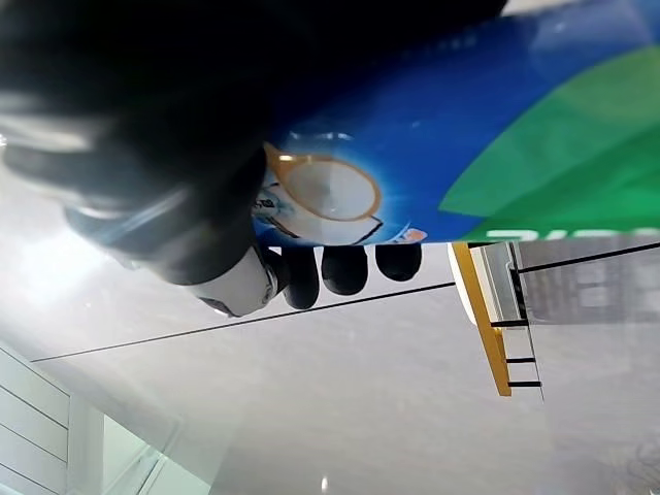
Query: Give me the depth of the surface at [527, 152].
(1) 0.104 m
(2) 0.069 m
(3) 0.046 m
(4) 0.157 m
Result: (2) 0.069 m
Query: How far off is the surface at [91, 233] from the surface at [625, 160]?
(1) 0.432 m
(2) 0.115 m
(3) 0.179 m
(4) 0.278 m
Result: (2) 0.115 m
Query: is the surface at [299, 306] nearer to camera compared to the surface at [135, 226]
(1) No
(2) Yes
Result: (1) No
Query: Estimate how far from the lens the surface at [91, 233] is.
(1) 0.079 m
(2) 0.047 m
Result: (1) 0.079 m
Query: Estimate the distance from the camera to the surface at [120, 386].
(1) 1.033 m
(2) 2.015 m
(3) 0.530 m
Result: (1) 1.033 m
Query: Which of the surface at [625, 160] and the surface at [218, 244] is at the greater distance from the camera?
(1) the surface at [218, 244]
(2) the surface at [625, 160]
Result: (1) the surface at [218, 244]
Query: Measure how far the surface at [299, 306] and the surface at [135, 226] are from each other.
(1) 0.265 m
(2) 0.158 m
(3) 0.094 m
Result: (3) 0.094 m
